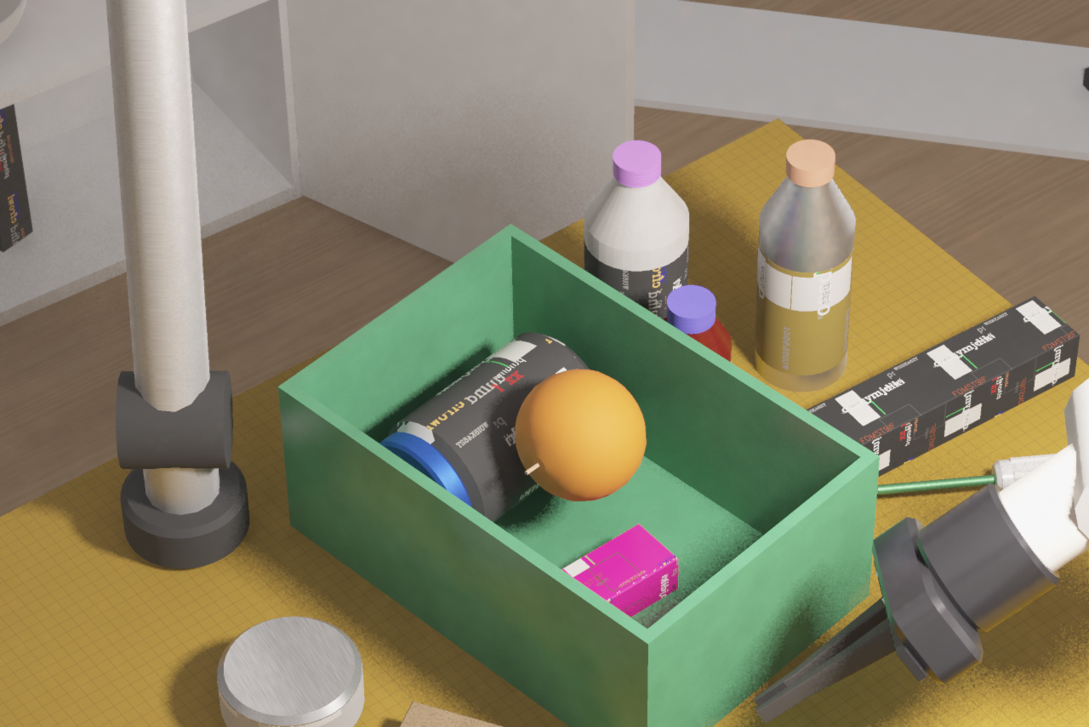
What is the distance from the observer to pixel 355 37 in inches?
130.53

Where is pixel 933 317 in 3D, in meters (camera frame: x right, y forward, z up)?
(0.256, 2.351, 0.030)

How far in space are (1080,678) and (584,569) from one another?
0.992 ft

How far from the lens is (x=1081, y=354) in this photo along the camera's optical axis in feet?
10.95

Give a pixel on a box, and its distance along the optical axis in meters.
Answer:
[955,384], 2.251 meters

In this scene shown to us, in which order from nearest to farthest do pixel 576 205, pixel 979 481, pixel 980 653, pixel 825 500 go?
1. pixel 980 653
2. pixel 825 500
3. pixel 979 481
4. pixel 576 205

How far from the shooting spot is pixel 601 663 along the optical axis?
6.683 feet

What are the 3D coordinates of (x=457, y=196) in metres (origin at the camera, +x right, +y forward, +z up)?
(-0.082, 3.370, 0.157)

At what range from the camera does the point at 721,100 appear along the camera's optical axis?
3.59 m

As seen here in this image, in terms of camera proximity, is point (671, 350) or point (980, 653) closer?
point (980, 653)

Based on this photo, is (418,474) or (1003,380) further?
(1003,380)

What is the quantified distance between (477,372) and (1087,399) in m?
0.42

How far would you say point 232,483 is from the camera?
7.220ft

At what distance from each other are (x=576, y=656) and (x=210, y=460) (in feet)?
0.85

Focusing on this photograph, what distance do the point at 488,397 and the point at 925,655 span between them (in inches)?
14.68

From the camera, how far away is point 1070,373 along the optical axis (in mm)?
2303

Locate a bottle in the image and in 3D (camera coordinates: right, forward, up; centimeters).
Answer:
(804, 274), at (16.2, 223.1, 5.5)

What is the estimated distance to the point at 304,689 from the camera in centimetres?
207.9

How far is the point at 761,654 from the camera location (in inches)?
82.74
